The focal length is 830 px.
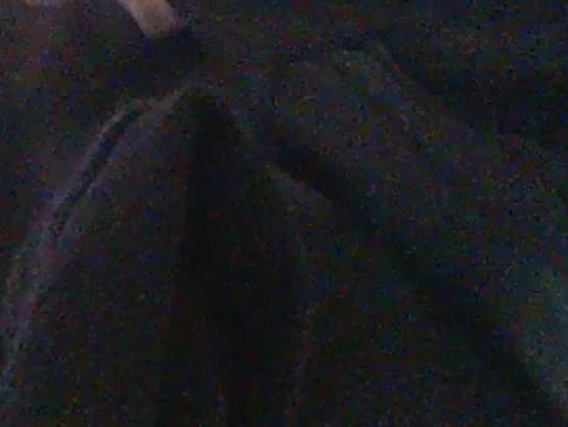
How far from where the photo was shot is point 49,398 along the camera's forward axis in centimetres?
6.4

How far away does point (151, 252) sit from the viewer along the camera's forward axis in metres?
0.07

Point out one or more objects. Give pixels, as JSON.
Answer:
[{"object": "black t-shirt", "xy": [476, 147]}]

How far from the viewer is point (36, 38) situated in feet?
0.71

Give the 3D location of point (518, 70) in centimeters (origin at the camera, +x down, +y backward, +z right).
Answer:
(-2.7, -16.5, 4.3)

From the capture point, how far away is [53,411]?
0.210ft

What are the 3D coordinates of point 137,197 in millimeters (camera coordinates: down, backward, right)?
(-1, -73, -13)

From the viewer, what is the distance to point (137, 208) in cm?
7.3

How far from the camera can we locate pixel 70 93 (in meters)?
0.21

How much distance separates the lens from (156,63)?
0.22 metres

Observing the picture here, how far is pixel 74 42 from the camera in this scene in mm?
218
